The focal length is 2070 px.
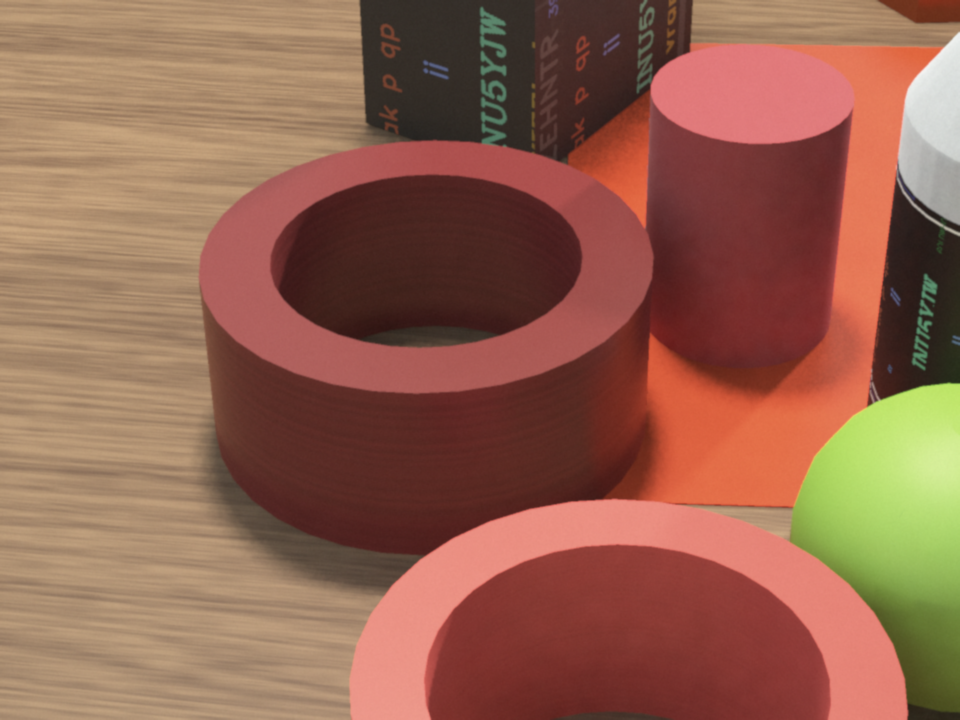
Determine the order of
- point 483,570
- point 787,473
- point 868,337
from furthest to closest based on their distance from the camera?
point 868,337
point 787,473
point 483,570

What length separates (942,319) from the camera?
17.90 inches

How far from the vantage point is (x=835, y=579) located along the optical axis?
0.409 meters

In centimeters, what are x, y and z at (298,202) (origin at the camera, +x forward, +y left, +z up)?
(52.4, 4.6, 4.0)

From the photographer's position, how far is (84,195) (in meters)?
0.620

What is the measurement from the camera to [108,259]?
23.29 inches

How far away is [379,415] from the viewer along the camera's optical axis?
1.521ft

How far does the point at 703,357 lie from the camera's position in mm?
546

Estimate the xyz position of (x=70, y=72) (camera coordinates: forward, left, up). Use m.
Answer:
(0.682, 0.135, 0.095)

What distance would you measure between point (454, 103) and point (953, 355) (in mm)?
215

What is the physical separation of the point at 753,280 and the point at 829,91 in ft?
0.169

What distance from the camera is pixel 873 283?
0.576 meters

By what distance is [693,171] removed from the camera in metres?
0.516

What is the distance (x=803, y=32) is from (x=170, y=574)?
1.062 ft

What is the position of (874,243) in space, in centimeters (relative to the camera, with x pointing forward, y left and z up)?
(59.3, -11.3, 3.3)

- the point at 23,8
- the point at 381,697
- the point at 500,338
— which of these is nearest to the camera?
the point at 381,697

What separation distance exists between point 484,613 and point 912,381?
0.398ft

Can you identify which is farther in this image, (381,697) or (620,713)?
(620,713)

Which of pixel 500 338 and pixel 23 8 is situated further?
pixel 23 8

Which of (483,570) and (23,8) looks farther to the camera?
(23,8)

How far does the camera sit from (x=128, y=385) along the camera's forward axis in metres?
0.543

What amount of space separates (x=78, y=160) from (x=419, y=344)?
5.72 inches

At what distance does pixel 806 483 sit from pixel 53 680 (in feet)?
0.558
